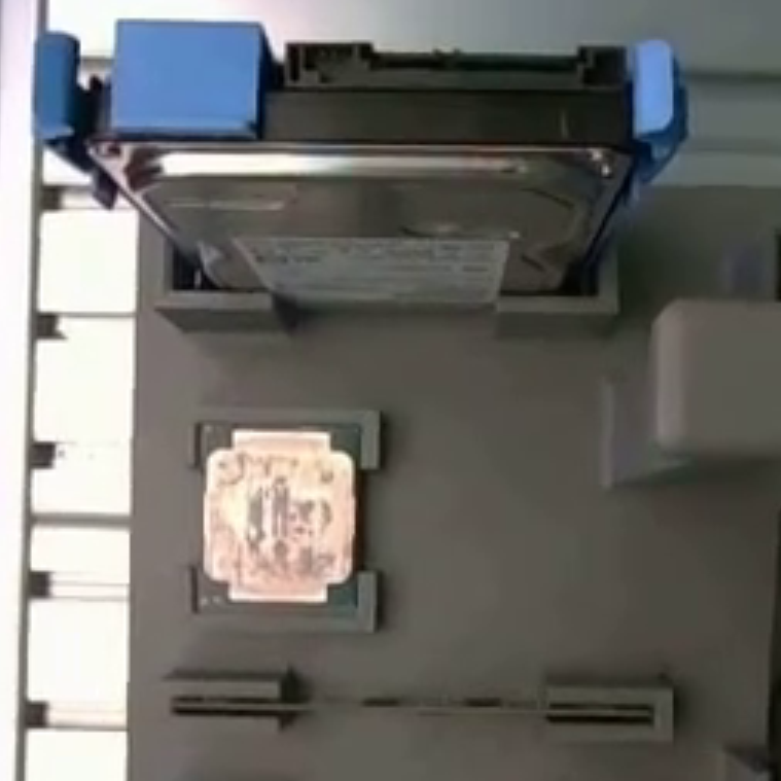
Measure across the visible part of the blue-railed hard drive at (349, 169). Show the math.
Actual span ≈ 11.3 cm
Opposite edges: (61, 156), (647, 183)
Span in the image = √((647 − 61)² + (183 − 156)²) = 587 px
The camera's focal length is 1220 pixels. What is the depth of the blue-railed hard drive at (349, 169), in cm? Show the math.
Depth = focal length × actual span ÷ span in the image = 1220 × 11.3 ÷ 587 = 23.5 cm
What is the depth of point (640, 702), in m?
0.34
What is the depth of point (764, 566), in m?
0.36
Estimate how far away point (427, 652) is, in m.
0.36
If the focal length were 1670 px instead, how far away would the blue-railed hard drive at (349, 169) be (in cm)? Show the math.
Depth = focal length × actual span ÷ span in the image = 1670 × 11.3 ÷ 587 = 32.1 cm
